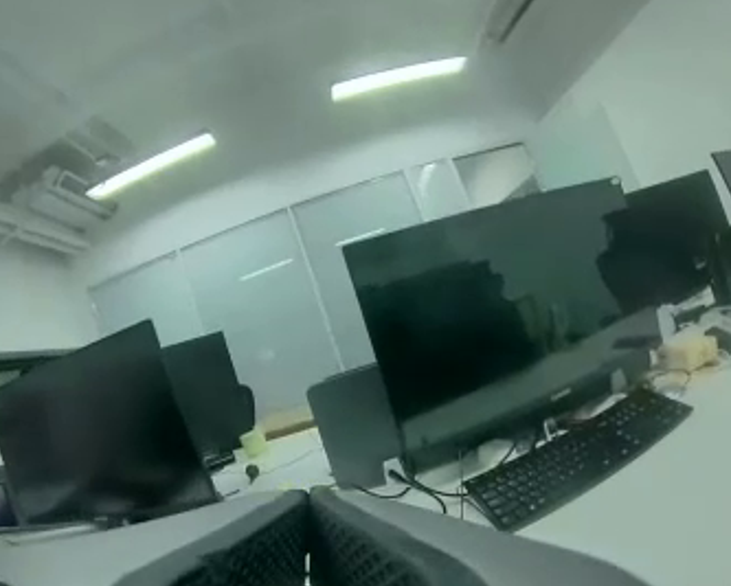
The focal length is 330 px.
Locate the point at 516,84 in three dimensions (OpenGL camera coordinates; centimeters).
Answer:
(197.2, 262.8, -385.2)

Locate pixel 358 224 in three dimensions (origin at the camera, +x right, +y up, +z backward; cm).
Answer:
(-5.9, 69.0, -338.9)

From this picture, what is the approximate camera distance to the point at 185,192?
3205 mm

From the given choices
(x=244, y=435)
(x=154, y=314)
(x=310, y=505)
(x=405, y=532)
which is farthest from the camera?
(x=154, y=314)

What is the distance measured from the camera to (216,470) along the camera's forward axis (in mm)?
984

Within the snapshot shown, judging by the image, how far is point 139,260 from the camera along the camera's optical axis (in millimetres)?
3056

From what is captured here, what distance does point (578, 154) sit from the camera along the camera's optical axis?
321.2cm

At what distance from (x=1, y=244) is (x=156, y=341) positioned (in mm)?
3425

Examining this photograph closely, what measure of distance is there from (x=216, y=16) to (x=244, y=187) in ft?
5.375

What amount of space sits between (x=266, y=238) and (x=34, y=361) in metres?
2.682

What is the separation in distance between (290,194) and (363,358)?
6.002ft

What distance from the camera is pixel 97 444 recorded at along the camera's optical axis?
494 millimetres

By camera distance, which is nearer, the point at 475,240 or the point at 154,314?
the point at 475,240

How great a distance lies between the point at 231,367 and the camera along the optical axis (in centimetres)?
108.8

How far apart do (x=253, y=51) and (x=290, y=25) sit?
415 millimetres

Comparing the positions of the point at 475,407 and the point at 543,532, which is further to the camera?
the point at 475,407

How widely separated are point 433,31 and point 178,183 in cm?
322.4

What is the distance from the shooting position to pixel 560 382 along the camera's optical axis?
1.904 feet

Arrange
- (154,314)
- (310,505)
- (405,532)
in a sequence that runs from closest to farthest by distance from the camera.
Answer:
1. (405,532)
2. (310,505)
3. (154,314)

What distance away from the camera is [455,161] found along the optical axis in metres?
3.665

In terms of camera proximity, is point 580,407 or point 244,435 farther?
point 244,435

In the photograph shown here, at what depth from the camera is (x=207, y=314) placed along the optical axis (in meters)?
3.084

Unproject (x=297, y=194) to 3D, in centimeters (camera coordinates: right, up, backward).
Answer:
(-68.0, 102.8, -334.8)
